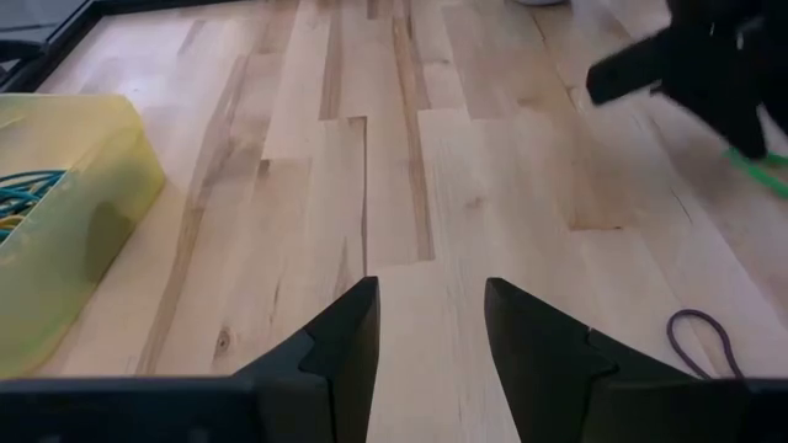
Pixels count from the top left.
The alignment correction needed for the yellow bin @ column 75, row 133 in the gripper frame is 25.9 cm to the left and 1.8 cm up.
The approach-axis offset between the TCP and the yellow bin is 21.2 cm.
